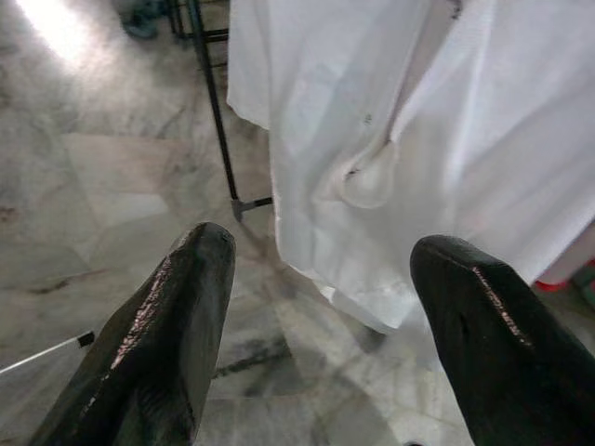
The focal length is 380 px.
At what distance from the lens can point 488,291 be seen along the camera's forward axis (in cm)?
6.8

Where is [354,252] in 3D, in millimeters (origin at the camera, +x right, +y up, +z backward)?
(63, -34, -453)

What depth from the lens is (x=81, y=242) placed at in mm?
883

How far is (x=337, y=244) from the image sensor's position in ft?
1.532

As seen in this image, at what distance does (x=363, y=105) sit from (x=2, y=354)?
884mm

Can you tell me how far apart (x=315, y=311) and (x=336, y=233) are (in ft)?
1.374

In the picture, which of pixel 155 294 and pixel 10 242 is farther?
pixel 10 242

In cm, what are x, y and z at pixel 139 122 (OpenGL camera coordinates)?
(-48.2, 30.2, -112.2)

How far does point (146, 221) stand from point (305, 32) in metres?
0.720

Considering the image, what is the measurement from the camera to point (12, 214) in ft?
2.988

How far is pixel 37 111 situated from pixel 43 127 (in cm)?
8.5

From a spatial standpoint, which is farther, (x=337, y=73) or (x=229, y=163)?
(x=229, y=163)

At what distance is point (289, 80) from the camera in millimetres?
366

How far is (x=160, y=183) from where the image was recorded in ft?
3.247

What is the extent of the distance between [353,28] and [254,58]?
0.160 metres

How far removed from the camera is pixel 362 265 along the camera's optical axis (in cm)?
45.7

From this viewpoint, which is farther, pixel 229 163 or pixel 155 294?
pixel 229 163

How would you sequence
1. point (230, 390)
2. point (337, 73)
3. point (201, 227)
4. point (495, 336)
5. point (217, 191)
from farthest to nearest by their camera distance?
point (217, 191) → point (230, 390) → point (337, 73) → point (201, 227) → point (495, 336)

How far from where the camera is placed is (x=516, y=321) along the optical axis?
0.202 feet

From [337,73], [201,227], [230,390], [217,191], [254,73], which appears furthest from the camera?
[217,191]

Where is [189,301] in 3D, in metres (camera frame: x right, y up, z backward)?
(-0.019, -0.013, -0.065)

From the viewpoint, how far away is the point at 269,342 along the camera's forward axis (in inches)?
31.06

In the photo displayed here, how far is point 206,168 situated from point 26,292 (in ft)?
1.641
